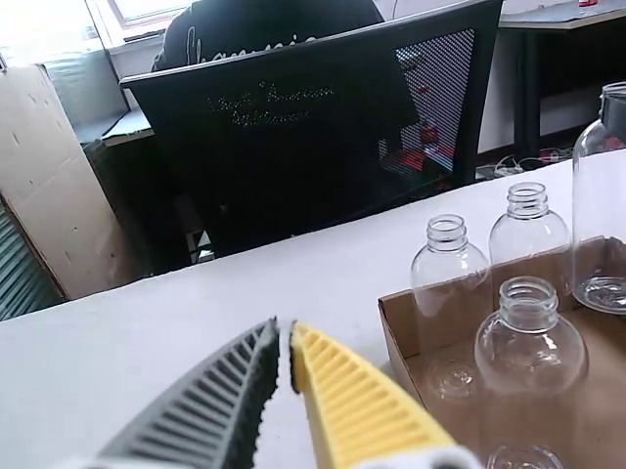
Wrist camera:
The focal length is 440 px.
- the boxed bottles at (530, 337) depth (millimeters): 174
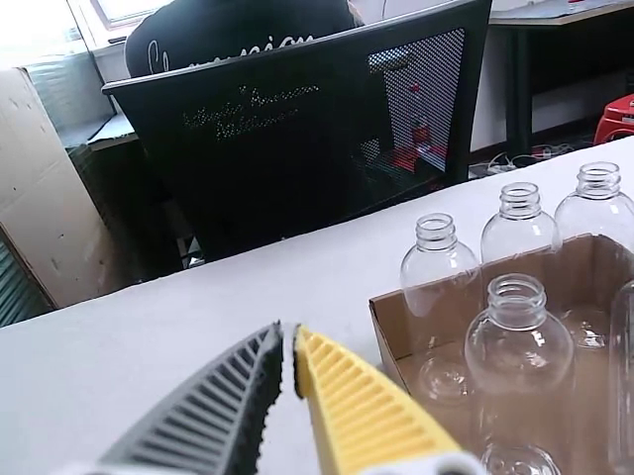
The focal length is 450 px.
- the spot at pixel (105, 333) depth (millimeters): 449
